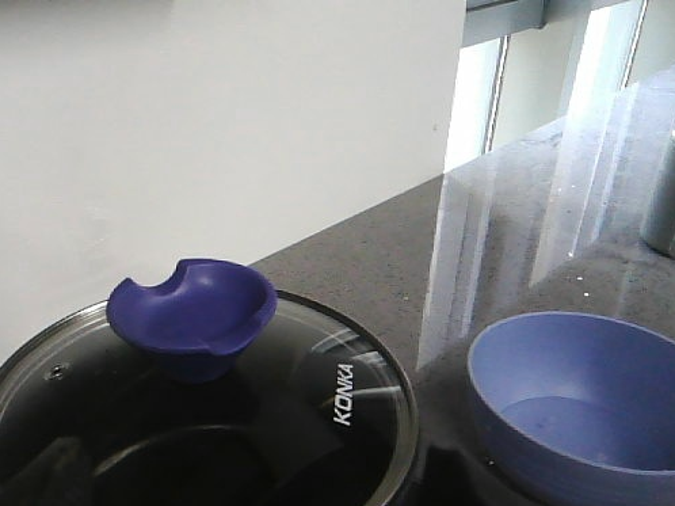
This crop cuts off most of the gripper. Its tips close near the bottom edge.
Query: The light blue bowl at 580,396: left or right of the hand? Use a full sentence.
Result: Aligning the TCP with the light blue bowl at 580,396 requires a shift to the right.
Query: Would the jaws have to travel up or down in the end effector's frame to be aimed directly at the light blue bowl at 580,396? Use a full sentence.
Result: To aim directly at the light blue bowl at 580,396, the end effector must shift, in its own frame, down.
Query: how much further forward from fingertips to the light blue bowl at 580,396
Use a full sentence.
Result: The gripper's remaining advance to be level with the light blue bowl at 580,396 is 30.9 cm.
